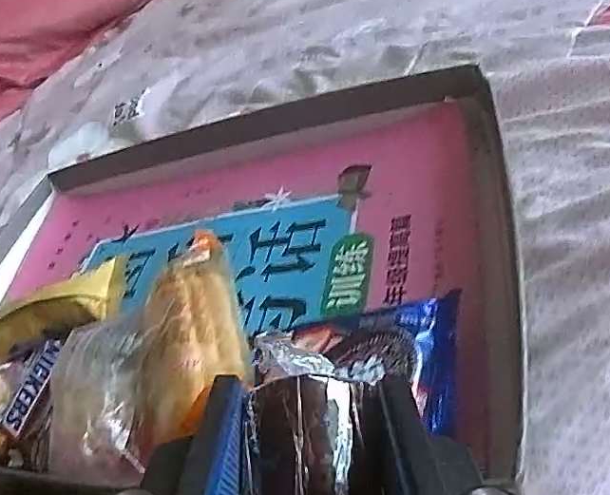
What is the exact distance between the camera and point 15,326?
0.27 metres

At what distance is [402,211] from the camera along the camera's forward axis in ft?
0.86

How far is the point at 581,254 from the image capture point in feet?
0.66

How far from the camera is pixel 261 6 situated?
0.66 metres

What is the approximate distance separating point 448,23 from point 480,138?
0.23 m

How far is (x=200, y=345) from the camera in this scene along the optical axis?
0.20 metres

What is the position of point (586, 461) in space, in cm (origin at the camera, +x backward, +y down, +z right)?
(-15.6, 6.6, 8.6)

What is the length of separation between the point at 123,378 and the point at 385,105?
20.0 centimetres

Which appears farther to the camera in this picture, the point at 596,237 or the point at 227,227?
the point at 227,227

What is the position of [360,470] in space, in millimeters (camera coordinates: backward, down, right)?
(-104, 42, 10)

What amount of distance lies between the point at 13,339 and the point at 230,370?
152mm

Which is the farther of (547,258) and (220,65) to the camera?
(220,65)

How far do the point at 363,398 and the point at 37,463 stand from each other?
6.36 inches

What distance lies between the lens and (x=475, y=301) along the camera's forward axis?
20.6cm

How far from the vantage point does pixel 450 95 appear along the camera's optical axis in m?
0.29

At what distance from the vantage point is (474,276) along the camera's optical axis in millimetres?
216

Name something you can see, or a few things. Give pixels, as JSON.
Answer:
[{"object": "box", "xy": [496, 241]}]
